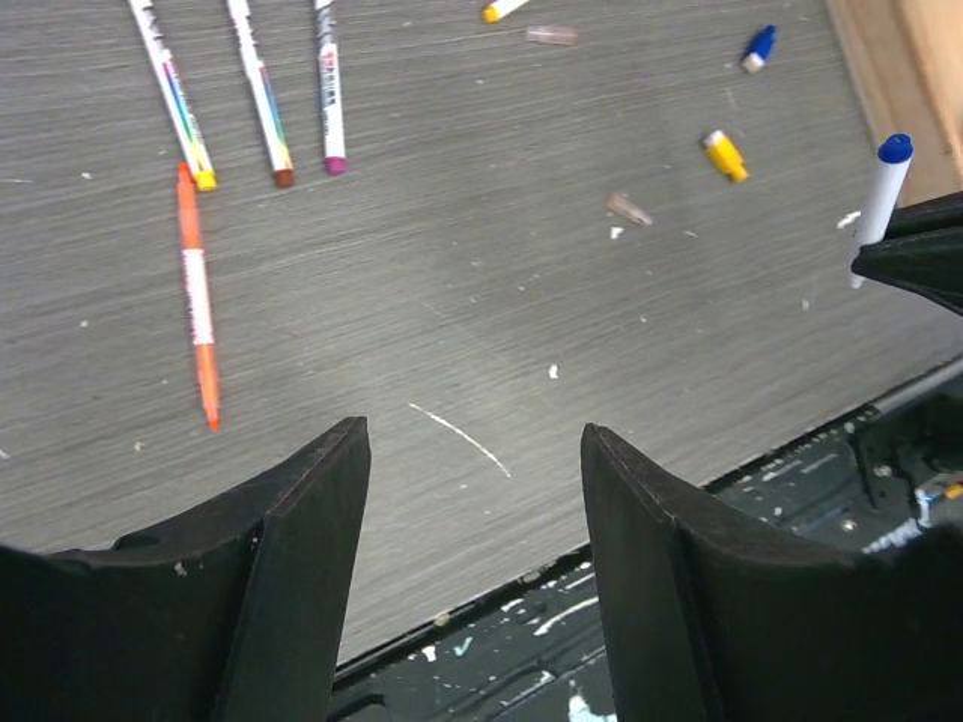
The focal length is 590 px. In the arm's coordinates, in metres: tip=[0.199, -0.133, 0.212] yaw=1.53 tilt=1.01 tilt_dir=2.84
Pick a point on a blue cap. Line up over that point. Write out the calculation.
Blue cap: pixel (894, 151)
Spot straight below the gripper: (341, 416)
Offset right in the picture ≈ 0.137 m
Offset up in the picture ≈ 0.092 m
Picture right, in the arm's axes = (cos(yaw), sin(yaw)) = (cos(1.53), sin(1.53)) = (0.041, 0.999)
Picture up, in the arm's axes = (-sin(yaw), cos(yaw)) = (-0.999, 0.041)
Move = offset right × picture right + offset up × picture up = 0.137 × (0.041, 0.999) + 0.092 × (-0.999, 0.041) = (-0.086, 0.141) m
Goal = tip + move = (0.199, -0.133) + (-0.086, 0.141) = (0.113, 0.008) m
Length of the move = √((-0.086)² + 0.141²) = 0.165 m
Lined up before the move (within 0.02 m)? 0.165 ≥ 0.02, so no
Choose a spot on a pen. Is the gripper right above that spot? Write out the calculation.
Pen: pixel (161, 60)
Spot straight below the gripper: (341, 416)
Offset right in the picture ≈ -0.098 m
Offset up in the picture ≈ 0.177 m
Picture right, in the arm's axes = (cos(yaw), sin(yaw)) = (cos(1.53), sin(1.53)) = (0.041, 0.999)
Picture up, in the arm's axes = (-sin(yaw), cos(yaw)) = (-0.999, 0.041)
Move = offset right × picture right + offset up × picture up = -0.098 × (0.041, 0.999) + 0.177 × (-0.999, 0.041) = (-0.181, -0.091) m
Goal = tip + move = (0.199, -0.133) + (-0.181, -0.091) = (0.018, -0.224) m
Length of the move = √((-0.181)² + (-0.091)²) = 0.203 m
Lined up (within 0.02 m)? 0.203 ≥ 0.02, so no
